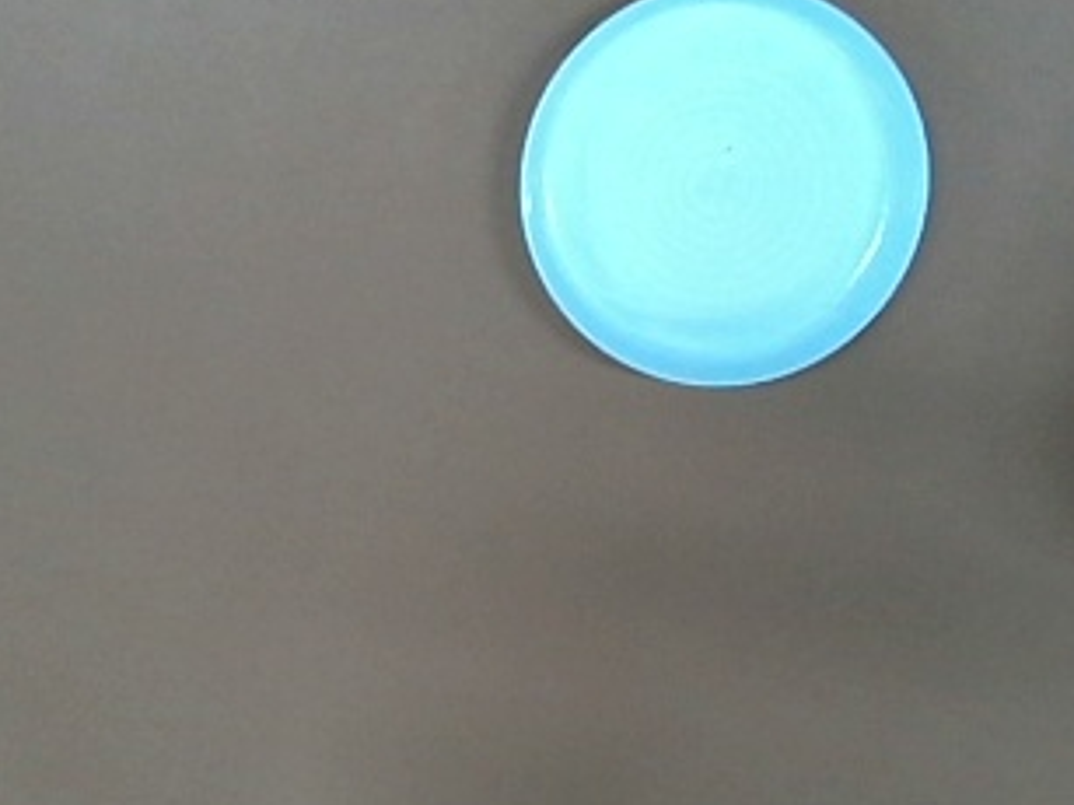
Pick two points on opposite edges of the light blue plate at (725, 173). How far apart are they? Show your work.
Real size ≈ 18.5 cm
Edge pixels: (523, 182), (928, 182)
Size in the image = 928 − 523 = 405 px
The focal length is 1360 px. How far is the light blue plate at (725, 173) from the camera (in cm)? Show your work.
Depth = focal length × real size / size in the image = 1360 × 18.5 / 405 = 62.1 cm
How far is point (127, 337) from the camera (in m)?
0.667
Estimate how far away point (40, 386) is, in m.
0.675
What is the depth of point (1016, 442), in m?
0.654
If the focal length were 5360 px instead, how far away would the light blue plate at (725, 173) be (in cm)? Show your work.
Depth = focal length × real size / size in the image = 5360 × 18.5 / 405 = 244.8 cm
